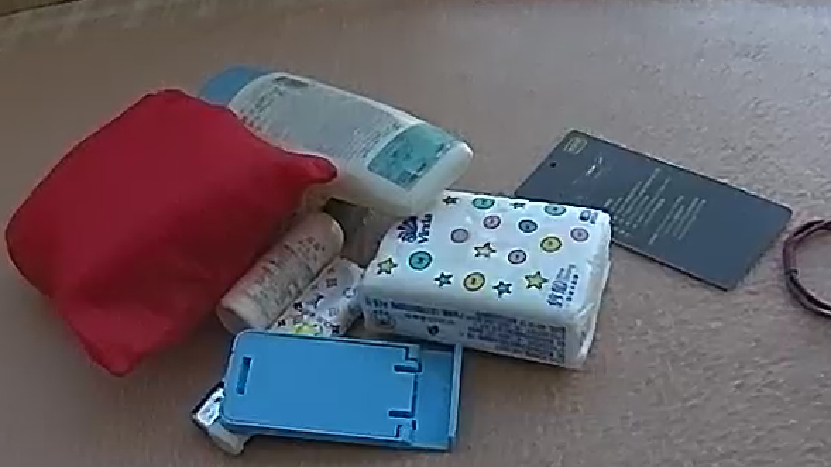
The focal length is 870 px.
Operator: The dark card: how long?
Robot: 0.095 m
Operator: Distance, the white bottle seen at (395, 161) to the dark card seen at (677, 219)?
Robot: 0.108 m
